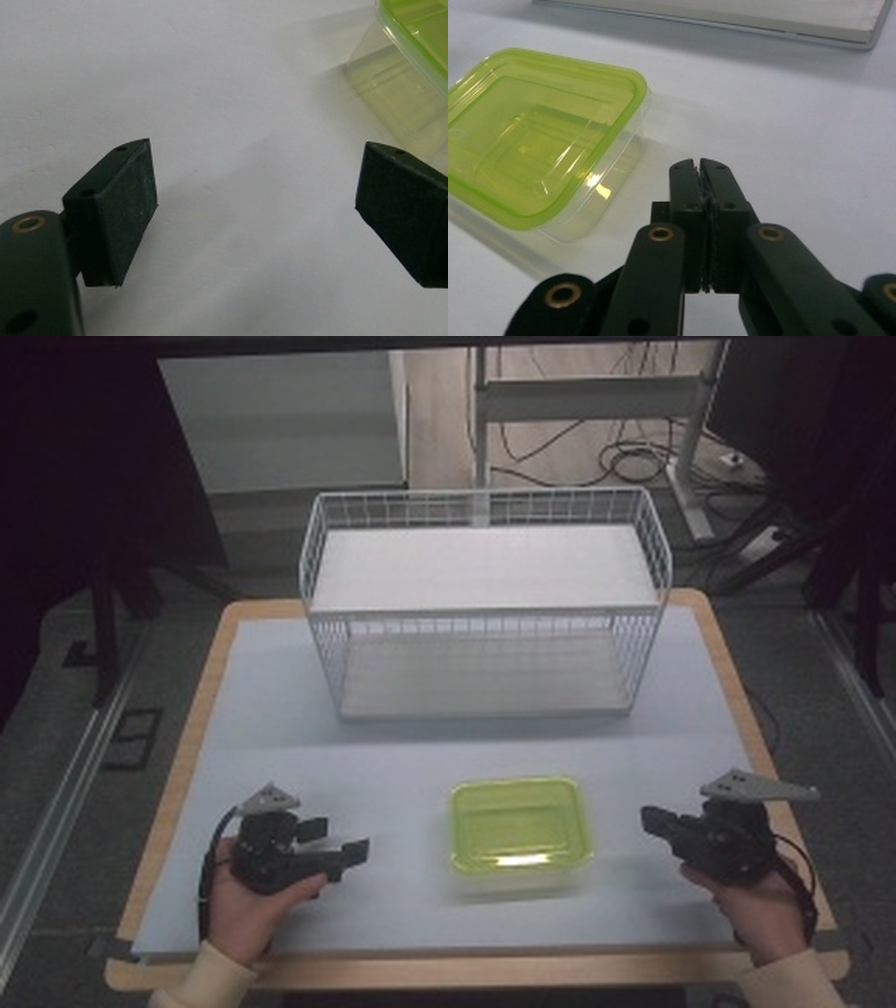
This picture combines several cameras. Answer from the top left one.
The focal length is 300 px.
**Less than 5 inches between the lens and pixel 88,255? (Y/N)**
Y

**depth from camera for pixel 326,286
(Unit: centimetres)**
Roughly 12.8 centimetres from the viewpoint.

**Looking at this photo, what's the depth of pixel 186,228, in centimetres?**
Maybe 11.8 centimetres.

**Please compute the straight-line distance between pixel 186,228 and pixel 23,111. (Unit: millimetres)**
It comes to 77 millimetres.

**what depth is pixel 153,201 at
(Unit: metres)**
Around 0.103 metres.

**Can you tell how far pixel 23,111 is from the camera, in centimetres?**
It's 11.7 centimetres away.

